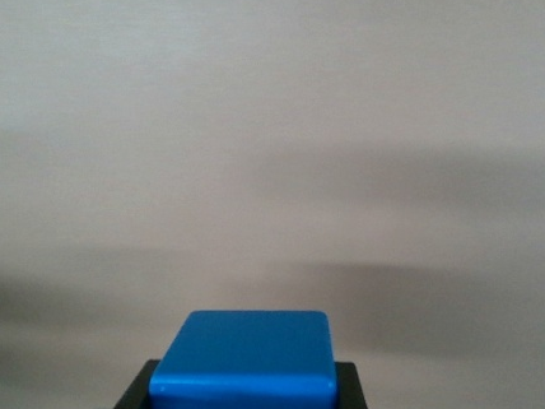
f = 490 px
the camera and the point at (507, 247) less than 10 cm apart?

no

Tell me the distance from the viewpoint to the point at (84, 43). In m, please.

0.278 m

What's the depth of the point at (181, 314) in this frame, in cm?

30.7 cm

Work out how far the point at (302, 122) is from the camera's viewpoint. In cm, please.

27.6 cm

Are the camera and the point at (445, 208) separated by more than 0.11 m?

yes

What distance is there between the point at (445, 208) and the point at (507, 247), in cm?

4.4 cm

